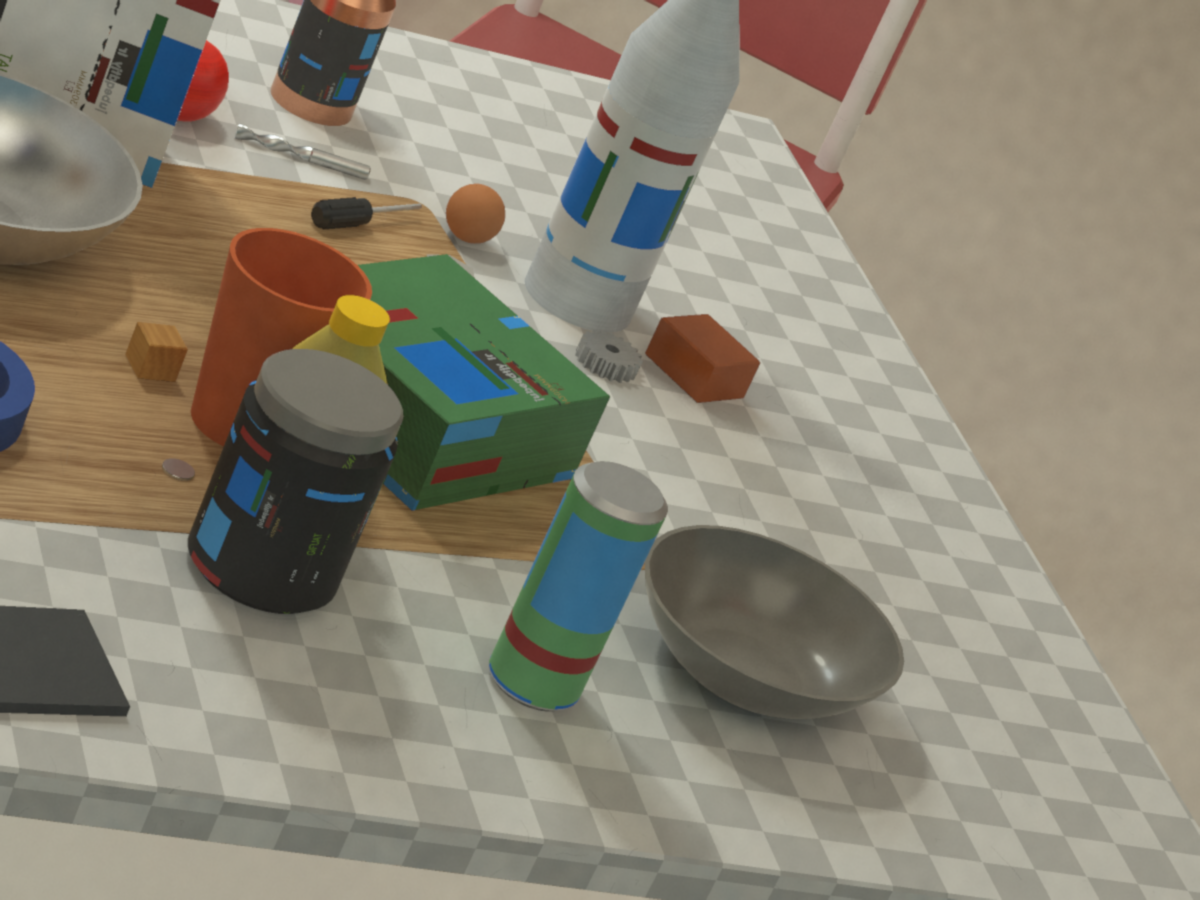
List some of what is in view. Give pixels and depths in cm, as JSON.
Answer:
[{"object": "can", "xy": [577, 585], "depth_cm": 174.5}]

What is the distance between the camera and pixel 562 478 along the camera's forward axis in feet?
6.572

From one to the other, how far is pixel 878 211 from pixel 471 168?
259.8 centimetres

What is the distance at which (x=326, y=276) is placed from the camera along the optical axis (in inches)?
74.98

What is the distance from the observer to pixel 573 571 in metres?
1.743

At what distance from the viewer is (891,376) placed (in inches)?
90.78

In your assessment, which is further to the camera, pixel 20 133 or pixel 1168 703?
pixel 1168 703

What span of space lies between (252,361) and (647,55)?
0.390 meters

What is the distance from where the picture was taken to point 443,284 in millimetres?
2021

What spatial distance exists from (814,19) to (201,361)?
179.1 centimetres

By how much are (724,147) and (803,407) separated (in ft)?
1.236

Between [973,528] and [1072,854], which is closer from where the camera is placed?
[1072,854]

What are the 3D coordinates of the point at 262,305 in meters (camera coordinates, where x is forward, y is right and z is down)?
(1.835, -0.185, -0.079)

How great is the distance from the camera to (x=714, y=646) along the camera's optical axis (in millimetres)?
1907

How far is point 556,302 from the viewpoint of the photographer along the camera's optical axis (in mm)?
2183

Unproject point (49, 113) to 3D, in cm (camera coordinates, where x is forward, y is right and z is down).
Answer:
(204.6, -33.7, -20.6)

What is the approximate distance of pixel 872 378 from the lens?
229.2 centimetres

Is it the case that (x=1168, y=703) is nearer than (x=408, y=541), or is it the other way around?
(x=408, y=541)
